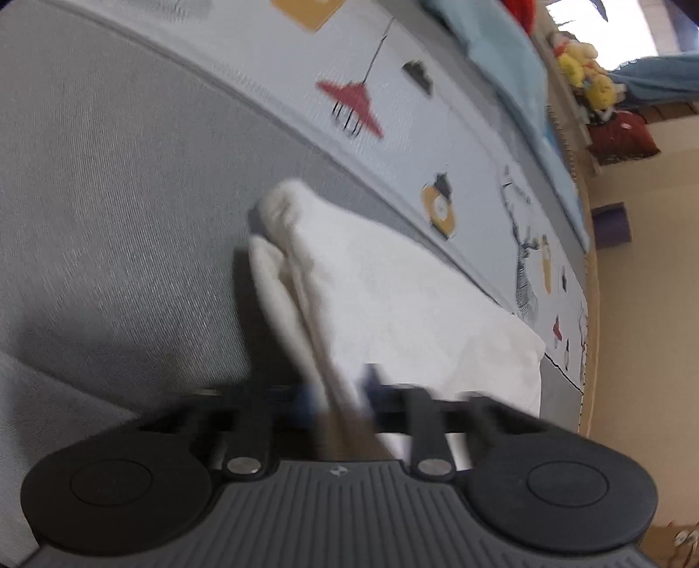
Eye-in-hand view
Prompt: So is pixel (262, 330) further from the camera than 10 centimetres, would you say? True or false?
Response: true

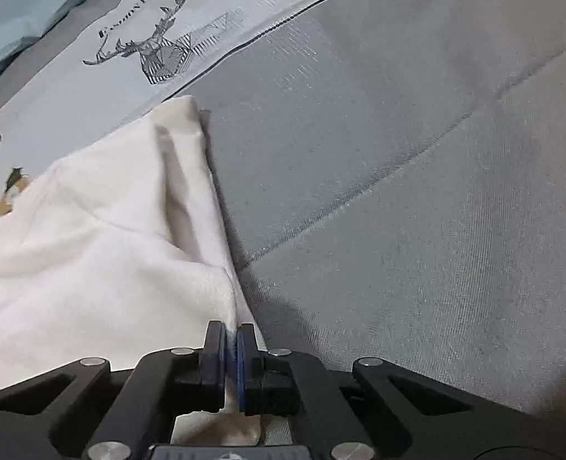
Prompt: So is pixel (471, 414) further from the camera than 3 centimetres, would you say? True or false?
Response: true

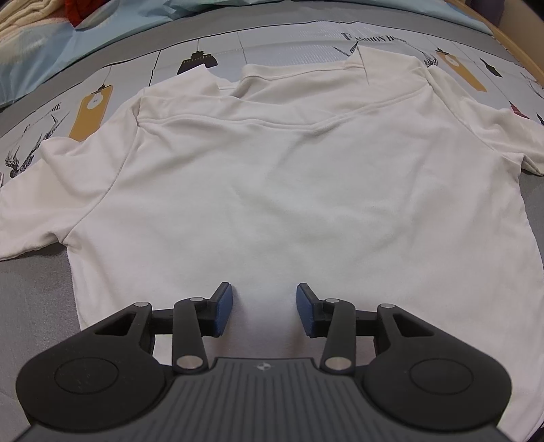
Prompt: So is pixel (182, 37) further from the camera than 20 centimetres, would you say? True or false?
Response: true

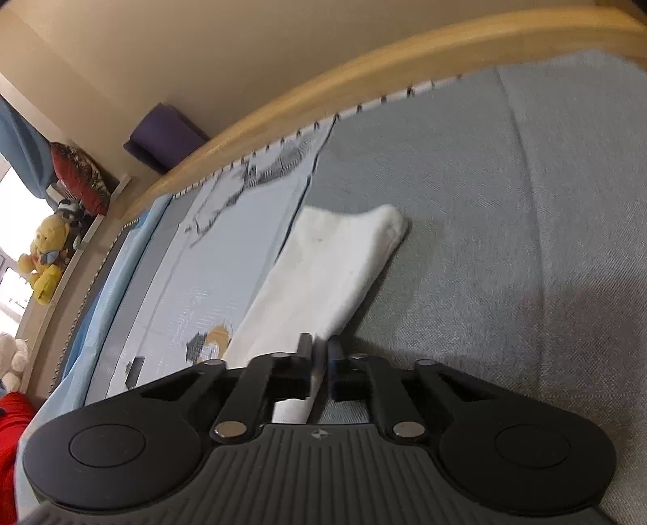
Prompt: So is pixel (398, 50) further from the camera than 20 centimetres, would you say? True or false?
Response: true

